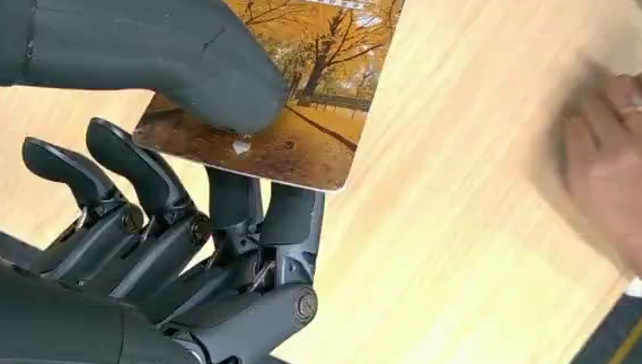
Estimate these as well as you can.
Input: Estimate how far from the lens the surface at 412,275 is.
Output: 377 mm.
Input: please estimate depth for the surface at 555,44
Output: 360 mm.
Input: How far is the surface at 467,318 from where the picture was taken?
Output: 412 mm.
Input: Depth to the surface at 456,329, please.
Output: 412 mm.
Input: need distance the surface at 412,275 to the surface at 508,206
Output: 92 mm.
